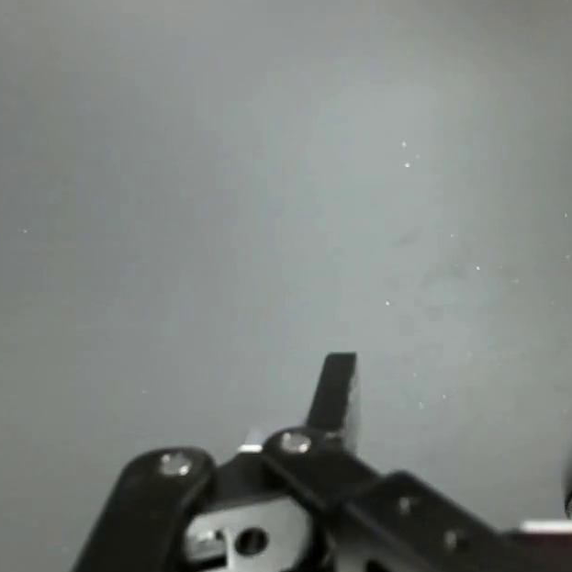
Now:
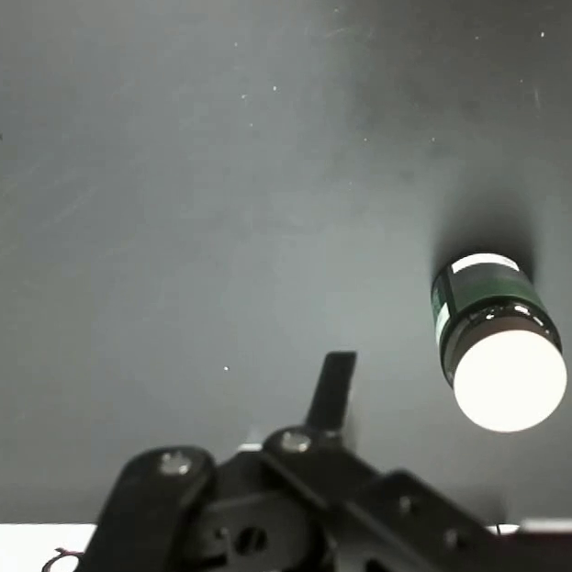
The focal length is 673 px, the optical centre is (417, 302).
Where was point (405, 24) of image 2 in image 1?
[544, 340]
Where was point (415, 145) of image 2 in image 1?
[553, 413]
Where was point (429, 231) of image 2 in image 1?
[565, 465]
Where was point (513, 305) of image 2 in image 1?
out of view
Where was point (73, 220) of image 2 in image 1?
hidden
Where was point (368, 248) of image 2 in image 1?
[519, 481]
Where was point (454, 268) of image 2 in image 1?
out of view
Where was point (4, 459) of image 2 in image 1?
out of view
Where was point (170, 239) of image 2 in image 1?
hidden
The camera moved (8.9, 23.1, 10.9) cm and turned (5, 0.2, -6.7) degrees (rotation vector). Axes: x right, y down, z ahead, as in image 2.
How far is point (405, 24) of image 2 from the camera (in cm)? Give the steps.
Same point in image 1: (544, 340)
Lens distortion: small
With the camera's turn undone = (544, 340) rotated by (-5, -0.2, 6.7) degrees = (534, 414)
Parallax in y = 414 − 24 = 390 px
Pixels from centre = 414 − 302 = 112 px
Depth = (focal length × move down − pixels from centre × move ahead) ÷ parallax = (673 × 23.1 − 112 × 10.9) ÷ 390 = (15546.3 − 1220.8) ÷ 390 = 14325.5 ÷ 390 = 36.7 cm
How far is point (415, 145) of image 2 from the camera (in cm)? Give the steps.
Same point in image 1: (553, 413)
Lens distortion: small
With the camera's turn undone = (553, 413) rotated by (-5, -0.2, 6.7) degrees = (536, 490)
Parallax in y = 490 − 145 = 345 px
Pixels from centre = 490 − 302 = 188 px
Depth = (focal length × move down − pixels from centre × move ahead) ÷ parallax = (673 × 23.1 − 188 × 10.9) ÷ 345 = (15546.3 − 2049.2) ÷ 345 = 13497.1 ÷ 345 = 39.1 cm
